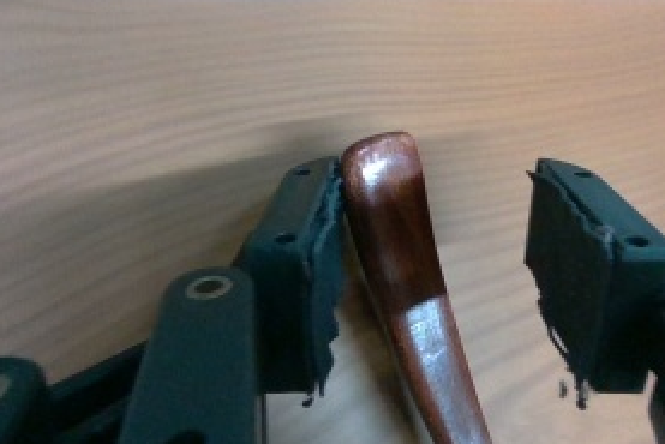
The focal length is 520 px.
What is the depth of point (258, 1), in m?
0.107
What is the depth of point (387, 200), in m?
0.090
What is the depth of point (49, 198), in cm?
8.4
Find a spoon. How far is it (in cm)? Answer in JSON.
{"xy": [409, 282], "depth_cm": 9.1}
